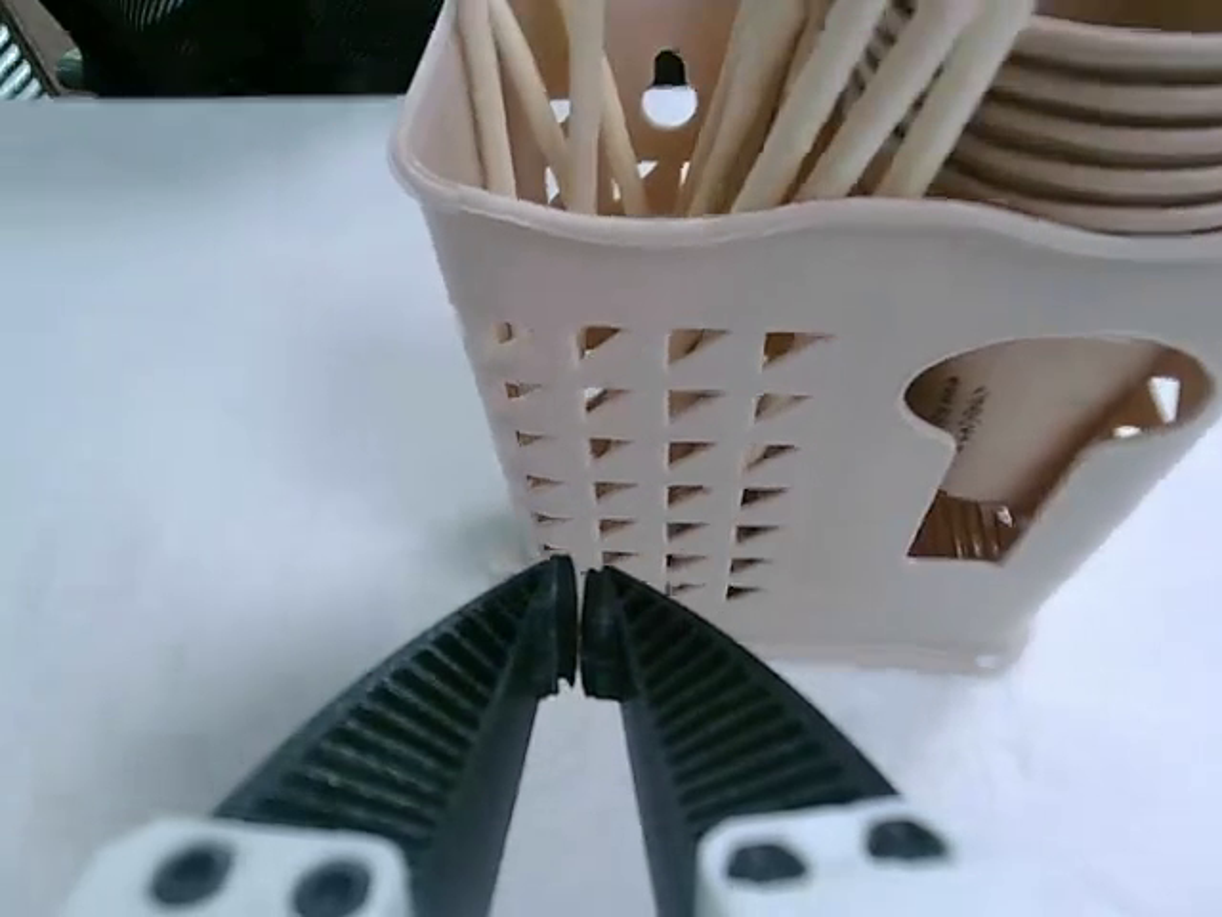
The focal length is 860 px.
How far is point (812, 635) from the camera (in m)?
0.245
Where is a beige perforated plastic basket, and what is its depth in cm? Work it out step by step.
Position in the image: (757, 472)
Endpoints: (446, 277), (1145, 492)
Size in pixels = √((1145 − 446)² + (492 − 277)²) = 731 px
Real size ≈ 13.8 cm
Depth = focal length × real size / size in pixels = 860 × 13.8 / 731 = 16.2 cm
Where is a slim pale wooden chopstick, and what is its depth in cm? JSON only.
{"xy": [986, 42], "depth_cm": 10.2}
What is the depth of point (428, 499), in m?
0.293
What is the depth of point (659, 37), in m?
0.169
